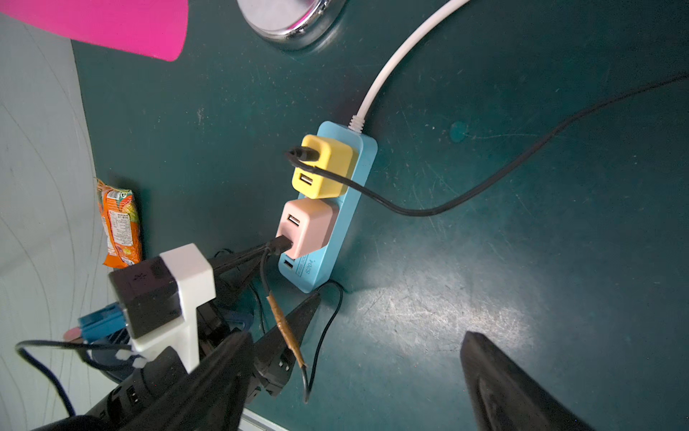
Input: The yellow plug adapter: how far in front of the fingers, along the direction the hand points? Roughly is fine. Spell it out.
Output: twelve centimetres
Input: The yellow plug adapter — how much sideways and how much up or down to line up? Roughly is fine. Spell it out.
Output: one centimetre to the left; four centimetres up
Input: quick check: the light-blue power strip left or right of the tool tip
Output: left
